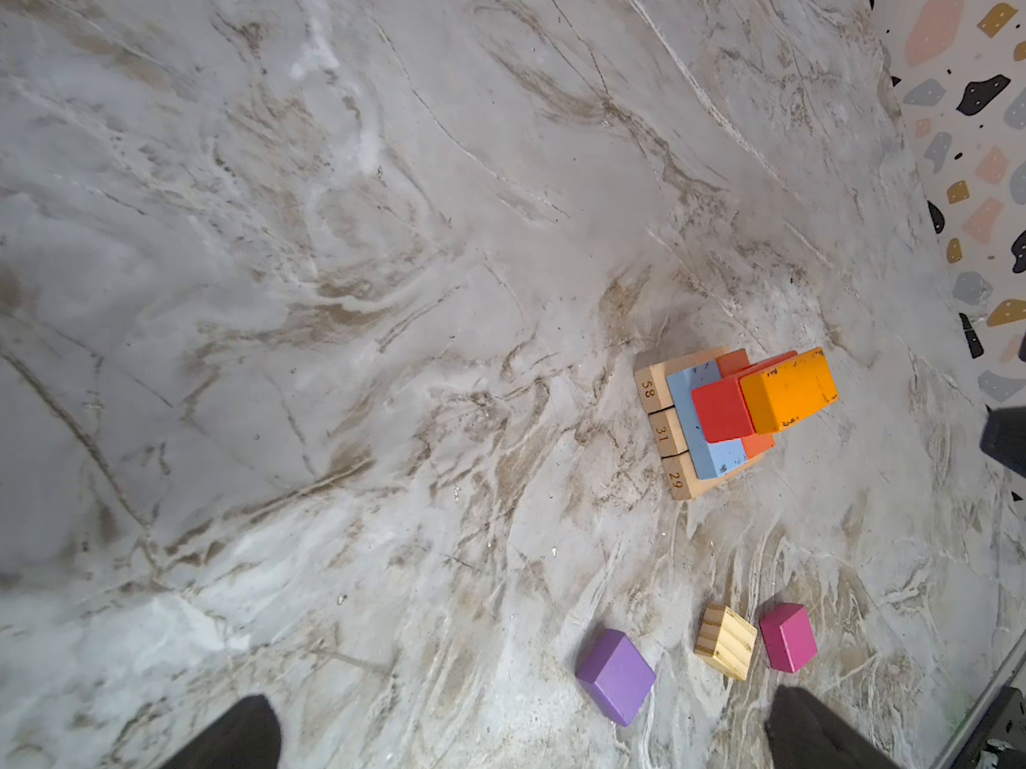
**Shifting the purple cube at [617, 674] which way, left or right in the camera view, would widen the horizontal gap between it and the magenta cube at [789, 638]?**
Left

**Suppose this picture is shown in a mirrored, selfie-style preview. Does the magenta cube at [789, 638] appear on the left or right side of the purple cube at [617, 674]?**
Left

**Would the light blue block at [715, 457] be in the half of this photo touching the neighbouring image if the neighbour went on the right?**
Yes

